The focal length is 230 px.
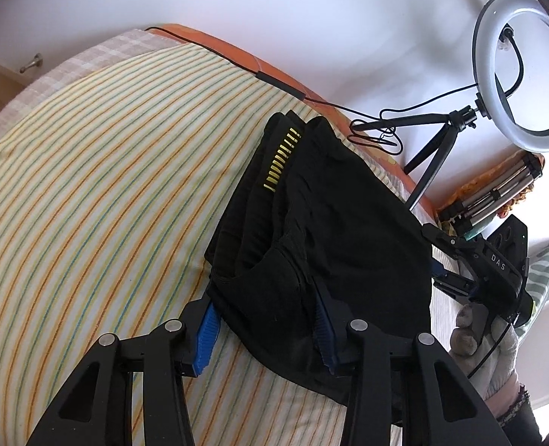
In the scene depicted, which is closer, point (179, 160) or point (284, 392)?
point (284, 392)

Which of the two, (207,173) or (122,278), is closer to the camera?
(122,278)

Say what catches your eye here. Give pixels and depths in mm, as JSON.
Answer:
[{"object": "striped bed sheet", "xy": [83, 197], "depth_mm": 99}]

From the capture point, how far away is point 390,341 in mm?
67

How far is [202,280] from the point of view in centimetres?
12.0

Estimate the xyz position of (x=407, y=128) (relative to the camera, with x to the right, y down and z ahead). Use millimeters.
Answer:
(257, -180, 363)

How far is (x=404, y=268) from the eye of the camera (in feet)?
0.600

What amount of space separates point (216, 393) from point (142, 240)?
0.091 m

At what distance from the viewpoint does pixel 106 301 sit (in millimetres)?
87

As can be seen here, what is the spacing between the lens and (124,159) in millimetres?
123

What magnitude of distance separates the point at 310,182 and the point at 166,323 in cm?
15.5

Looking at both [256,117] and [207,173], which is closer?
[207,173]

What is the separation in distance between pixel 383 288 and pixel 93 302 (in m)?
0.198

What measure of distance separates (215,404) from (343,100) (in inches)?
17.24

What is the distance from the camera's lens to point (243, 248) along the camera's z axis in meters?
0.125

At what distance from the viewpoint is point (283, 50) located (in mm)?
307

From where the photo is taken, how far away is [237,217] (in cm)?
13.6

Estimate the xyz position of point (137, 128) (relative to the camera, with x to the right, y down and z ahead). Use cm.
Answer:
(-10.0, -6.9, 13.7)
